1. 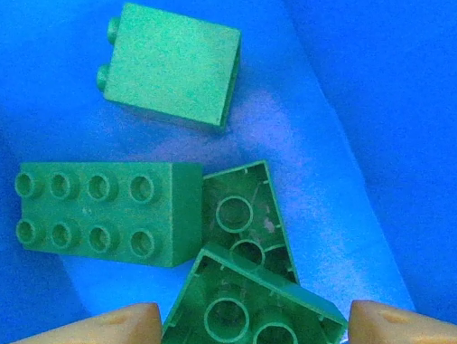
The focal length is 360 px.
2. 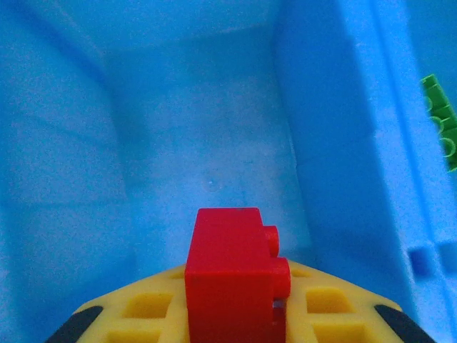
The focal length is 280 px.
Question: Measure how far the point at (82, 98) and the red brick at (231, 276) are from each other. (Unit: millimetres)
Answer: 155

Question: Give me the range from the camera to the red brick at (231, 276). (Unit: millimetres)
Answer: 60

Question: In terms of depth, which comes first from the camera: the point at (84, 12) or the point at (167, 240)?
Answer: point at (84, 12)

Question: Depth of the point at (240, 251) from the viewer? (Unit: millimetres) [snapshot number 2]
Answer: 68

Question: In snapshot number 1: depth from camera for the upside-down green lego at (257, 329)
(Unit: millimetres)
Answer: 98

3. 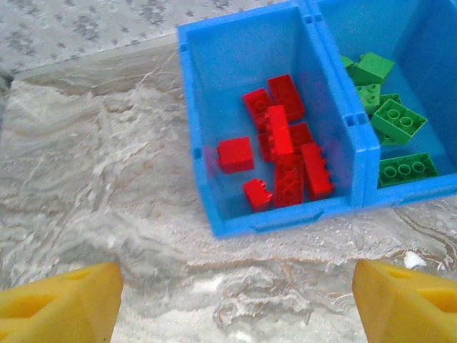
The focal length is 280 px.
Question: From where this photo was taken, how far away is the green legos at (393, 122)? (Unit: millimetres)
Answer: 320

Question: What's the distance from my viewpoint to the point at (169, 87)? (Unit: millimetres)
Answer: 437

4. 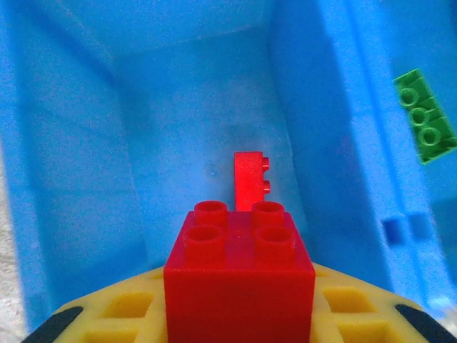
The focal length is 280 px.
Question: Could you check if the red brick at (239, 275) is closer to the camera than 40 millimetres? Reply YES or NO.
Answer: NO.

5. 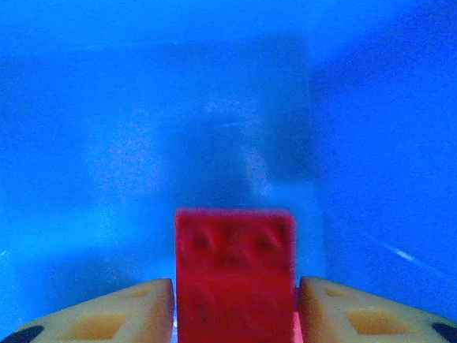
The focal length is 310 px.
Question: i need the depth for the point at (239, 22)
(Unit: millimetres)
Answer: 110

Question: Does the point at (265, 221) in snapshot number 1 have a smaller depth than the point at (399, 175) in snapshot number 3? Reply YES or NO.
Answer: YES.

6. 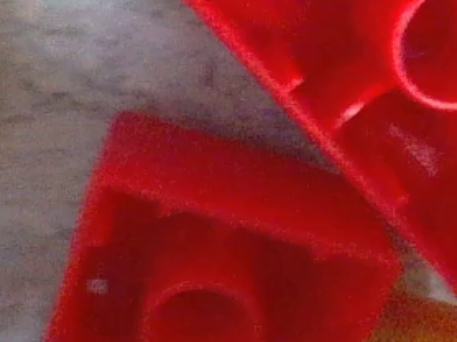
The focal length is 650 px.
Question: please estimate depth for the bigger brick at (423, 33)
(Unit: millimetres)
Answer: 75

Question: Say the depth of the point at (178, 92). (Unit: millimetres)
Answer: 83

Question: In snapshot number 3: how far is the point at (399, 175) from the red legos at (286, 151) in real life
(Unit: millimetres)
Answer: 135

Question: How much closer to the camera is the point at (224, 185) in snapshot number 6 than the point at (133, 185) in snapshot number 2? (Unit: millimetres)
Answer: 129

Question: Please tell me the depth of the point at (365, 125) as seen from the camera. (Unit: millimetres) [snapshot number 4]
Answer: 111

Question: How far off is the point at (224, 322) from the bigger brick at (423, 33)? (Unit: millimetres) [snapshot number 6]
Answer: 40

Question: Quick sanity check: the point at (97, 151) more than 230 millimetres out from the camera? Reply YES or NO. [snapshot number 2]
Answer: NO.

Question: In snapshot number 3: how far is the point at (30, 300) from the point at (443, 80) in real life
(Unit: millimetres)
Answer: 426

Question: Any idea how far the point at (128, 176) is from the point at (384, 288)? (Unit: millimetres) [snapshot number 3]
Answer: 361

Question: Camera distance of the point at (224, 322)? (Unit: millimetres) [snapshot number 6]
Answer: 76

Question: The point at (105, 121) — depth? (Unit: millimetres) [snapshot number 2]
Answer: 192

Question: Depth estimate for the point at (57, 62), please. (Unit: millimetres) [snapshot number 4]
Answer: 151

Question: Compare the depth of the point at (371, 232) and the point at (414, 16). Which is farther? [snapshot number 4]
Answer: point at (414, 16)

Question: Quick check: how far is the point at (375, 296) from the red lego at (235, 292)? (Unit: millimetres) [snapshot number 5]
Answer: 34

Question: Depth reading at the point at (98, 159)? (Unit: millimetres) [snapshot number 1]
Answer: 143

